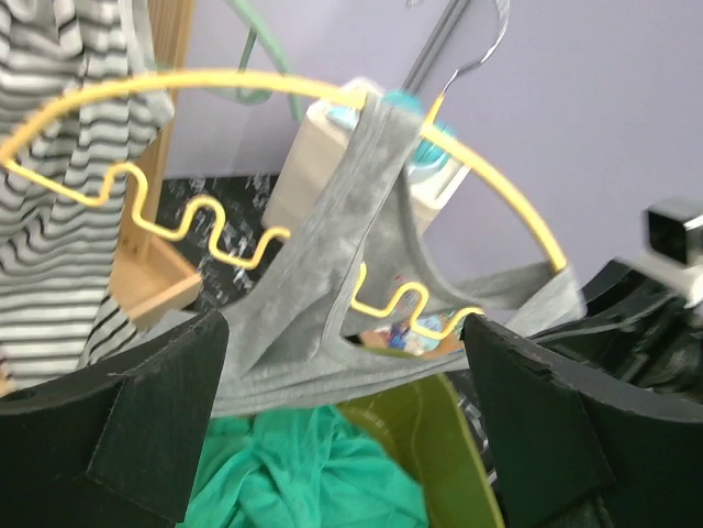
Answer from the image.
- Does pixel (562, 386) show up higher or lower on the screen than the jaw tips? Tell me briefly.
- Pixel (562, 386) is lower in the photo.
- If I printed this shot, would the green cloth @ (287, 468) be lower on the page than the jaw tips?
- Yes.
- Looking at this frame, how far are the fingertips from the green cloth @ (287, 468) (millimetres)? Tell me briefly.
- Around 386 mm to the green cloth @ (287, 468).
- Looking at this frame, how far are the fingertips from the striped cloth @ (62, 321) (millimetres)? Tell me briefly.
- Around 436 mm to the striped cloth @ (62, 321).
